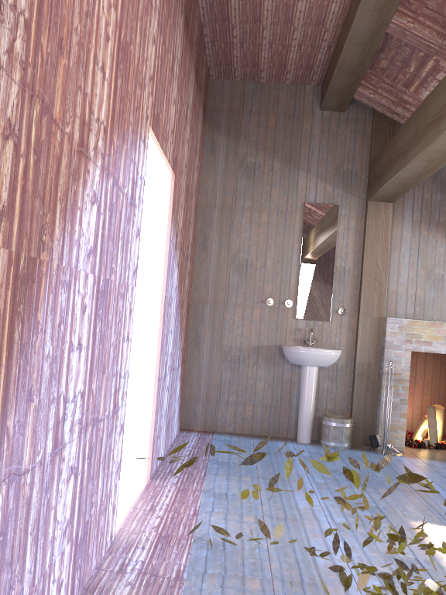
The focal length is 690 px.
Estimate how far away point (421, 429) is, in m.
7.288
